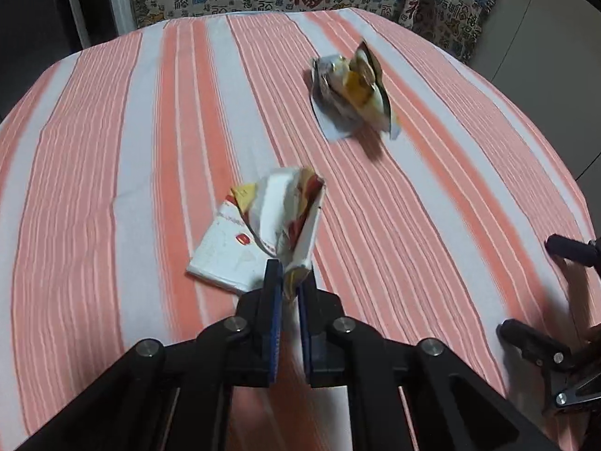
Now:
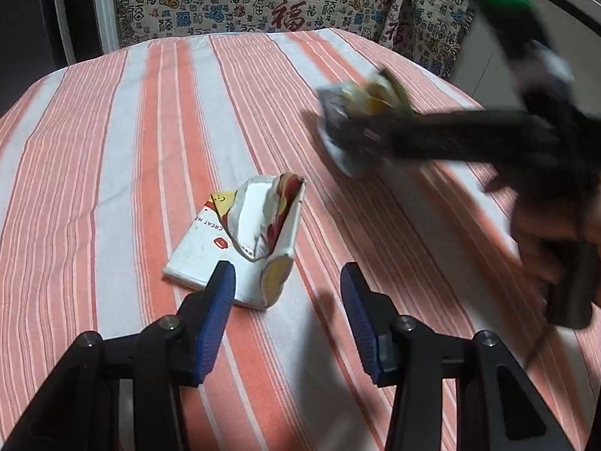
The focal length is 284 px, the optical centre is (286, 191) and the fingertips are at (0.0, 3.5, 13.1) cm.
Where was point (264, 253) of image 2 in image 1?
[286, 249]
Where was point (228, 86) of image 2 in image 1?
[248, 71]
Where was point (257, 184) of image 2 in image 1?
[278, 178]
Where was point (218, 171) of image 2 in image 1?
[239, 163]
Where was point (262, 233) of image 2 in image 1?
[283, 229]
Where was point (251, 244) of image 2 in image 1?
[273, 240]
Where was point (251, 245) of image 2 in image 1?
[272, 241]
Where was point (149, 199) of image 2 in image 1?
[169, 192]
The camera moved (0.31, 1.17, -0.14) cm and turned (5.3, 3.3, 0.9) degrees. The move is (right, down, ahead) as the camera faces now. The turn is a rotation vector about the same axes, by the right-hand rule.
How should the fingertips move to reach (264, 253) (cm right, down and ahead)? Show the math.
In image 1: (286, 249)
Lens distortion: small
Corrected for the turn = (286, 249) rotated by (-5.3, -3.3, -0.9) degrees = (271, 277)
Parallax in y = 277 - 253 = 24 px
Pixels from centre = 277 - 191 = 86 px
Depth = (focal length * move down - pixels from centre * move ahead) / parallax = (284 * 1.17 - 86 * (-0.14)) / 24 = (332.28 - (-12.04)) / 24 = 344.32 / 24 = 14.3 cm
Right of the camera = (x - centre x) * depth / focal length = (264 - 286) * 14.3 / 284 = -1.1 cm
Down from the camera = (y - centre y) * depth / focal length = (253 - 191) * 14.3 / 284 = 3.1 cm
From the fingertips = (right, down, depth) - fingertips = (-1.1, 3.1, 14.3) - (0.0, 3.5, 13.1) = (-1.1, -0.4, 1.2) cm
If I closed now, would that point be between the fingertips? maybe
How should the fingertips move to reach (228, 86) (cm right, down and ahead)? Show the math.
In image 1: (248, 71)
Lens distortion: too large to triangulate
Depth by eye ~ 24.8 cm
Right of the camera ~ -5.4 cm
Down from the camera ~ -9.8 cm
From the fingertips = (right, down, depth) - fingertips = (-5.4, -9.8, 24.8) - (0.0, 3.5, 13.1) = (-5.4, -13.3, 11.7) cm
If I closed now, would that point be between the fingertips? no
